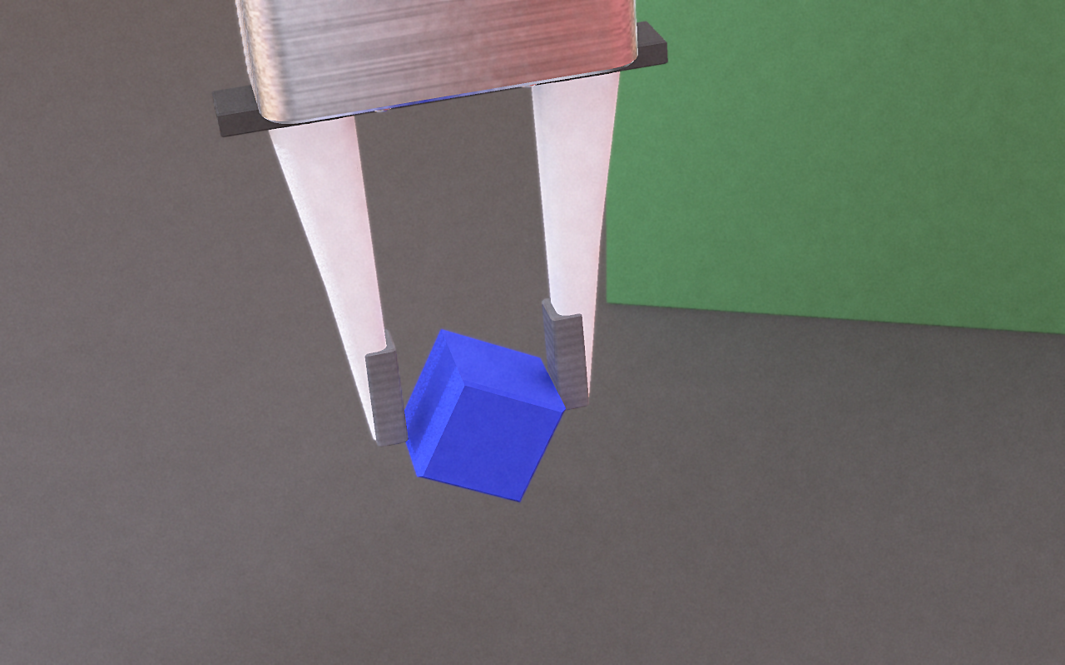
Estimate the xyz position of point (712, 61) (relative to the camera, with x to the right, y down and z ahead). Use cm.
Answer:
(20.0, -30.2, 194.3)

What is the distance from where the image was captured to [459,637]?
1.683 metres

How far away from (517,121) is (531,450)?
83.98 inches

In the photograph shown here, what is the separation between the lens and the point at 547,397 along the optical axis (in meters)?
0.451

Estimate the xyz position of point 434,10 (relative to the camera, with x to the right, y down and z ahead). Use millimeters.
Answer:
(-21, -71, 383)

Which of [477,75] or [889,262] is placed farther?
[889,262]

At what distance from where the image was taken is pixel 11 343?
2119mm

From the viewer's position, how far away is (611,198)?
81.26 inches

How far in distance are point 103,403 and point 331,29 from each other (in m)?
1.701

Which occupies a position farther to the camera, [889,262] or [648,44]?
[889,262]

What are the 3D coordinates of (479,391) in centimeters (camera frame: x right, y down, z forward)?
(-1.3, 1.5, 44.0)

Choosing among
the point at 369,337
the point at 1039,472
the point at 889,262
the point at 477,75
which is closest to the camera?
the point at 477,75

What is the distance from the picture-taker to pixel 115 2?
2.955m

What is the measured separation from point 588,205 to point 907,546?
4.628 feet

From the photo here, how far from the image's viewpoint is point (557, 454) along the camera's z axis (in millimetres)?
1912

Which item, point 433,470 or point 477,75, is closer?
point 477,75

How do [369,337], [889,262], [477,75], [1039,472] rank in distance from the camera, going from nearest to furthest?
1. [477,75]
2. [369,337]
3. [1039,472]
4. [889,262]

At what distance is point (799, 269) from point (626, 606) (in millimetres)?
549

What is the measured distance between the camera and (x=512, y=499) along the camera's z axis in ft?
1.500

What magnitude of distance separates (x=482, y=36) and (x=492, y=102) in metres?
2.240

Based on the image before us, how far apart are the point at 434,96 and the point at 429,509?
4.825ft

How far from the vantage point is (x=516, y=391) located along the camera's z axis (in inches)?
17.55

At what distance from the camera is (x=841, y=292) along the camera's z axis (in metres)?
2.085
